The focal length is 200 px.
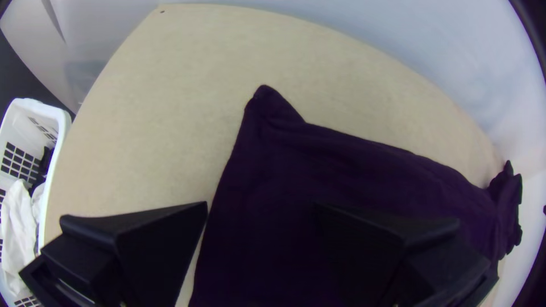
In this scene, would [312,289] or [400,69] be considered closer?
[312,289]

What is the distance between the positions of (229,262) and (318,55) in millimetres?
227

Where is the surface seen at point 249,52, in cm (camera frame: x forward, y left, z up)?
(19.3, 1.1, 11.5)

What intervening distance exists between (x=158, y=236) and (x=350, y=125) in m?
0.183

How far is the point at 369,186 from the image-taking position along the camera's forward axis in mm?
136

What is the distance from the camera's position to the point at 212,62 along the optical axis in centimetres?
18.4

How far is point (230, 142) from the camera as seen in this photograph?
15.9cm

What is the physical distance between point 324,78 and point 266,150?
11.8 centimetres

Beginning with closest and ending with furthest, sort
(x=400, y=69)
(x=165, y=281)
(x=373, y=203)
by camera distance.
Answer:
(x=165, y=281) < (x=373, y=203) < (x=400, y=69)

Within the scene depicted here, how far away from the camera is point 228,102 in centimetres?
17.1

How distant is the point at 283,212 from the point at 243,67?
145 mm

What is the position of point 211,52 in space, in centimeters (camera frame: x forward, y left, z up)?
(18.8, 5.2, 11.4)

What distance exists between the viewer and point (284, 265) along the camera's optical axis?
118mm

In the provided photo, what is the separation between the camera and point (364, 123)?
18.1cm

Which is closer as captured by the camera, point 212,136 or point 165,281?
point 165,281

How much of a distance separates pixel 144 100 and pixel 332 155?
17.7 cm

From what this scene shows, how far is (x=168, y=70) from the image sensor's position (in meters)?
0.177

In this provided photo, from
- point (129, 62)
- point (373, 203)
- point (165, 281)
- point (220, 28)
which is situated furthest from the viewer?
point (220, 28)

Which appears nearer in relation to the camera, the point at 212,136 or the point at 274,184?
the point at 274,184

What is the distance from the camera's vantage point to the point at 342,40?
0.222 m

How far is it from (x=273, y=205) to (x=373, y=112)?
15.5 centimetres

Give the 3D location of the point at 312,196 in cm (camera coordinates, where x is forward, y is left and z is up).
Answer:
(13.2, -3.7, -2.8)

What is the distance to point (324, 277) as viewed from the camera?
11.7 cm
